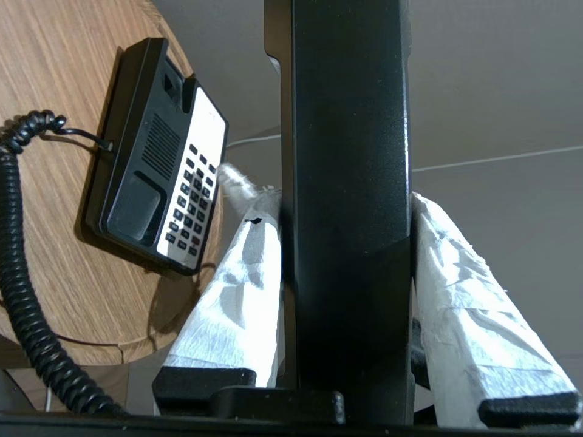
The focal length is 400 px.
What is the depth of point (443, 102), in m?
0.840
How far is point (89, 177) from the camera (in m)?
0.354
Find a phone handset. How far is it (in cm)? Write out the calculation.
Position in the image: (347, 152)
Opposite edges: (282, 213), (410, 211)
Apparent size = sqrt((410 - 282)^2 + (213 - 211)^2) = 128 px
Real size ≈ 3.7 cm
Depth = focal length * real size / apparent size = 400 * 3.7 / 128 = 11.6 cm
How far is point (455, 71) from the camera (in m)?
0.756
